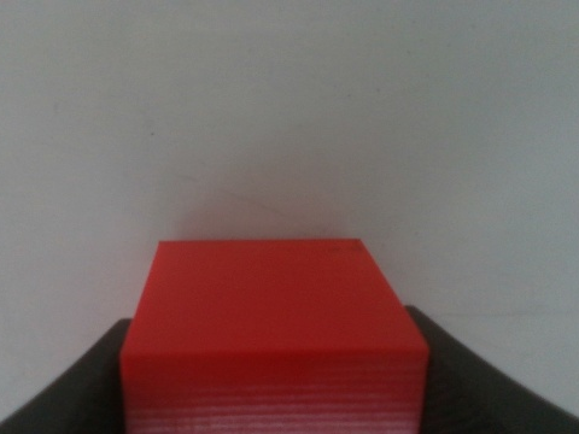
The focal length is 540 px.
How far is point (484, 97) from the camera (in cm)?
13.5
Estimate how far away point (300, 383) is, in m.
0.092
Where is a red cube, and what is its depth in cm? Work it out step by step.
Pixel: (275, 347)
Edge pixels: (127, 336), (421, 336)
Apparent size = 421 - 127 = 294 px
Physical size: about 5.2 cm
Distance from the camera = focal length * physical size / apparent size = 540 * 5.2 / 294 = 9.6 cm
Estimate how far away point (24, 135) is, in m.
0.130
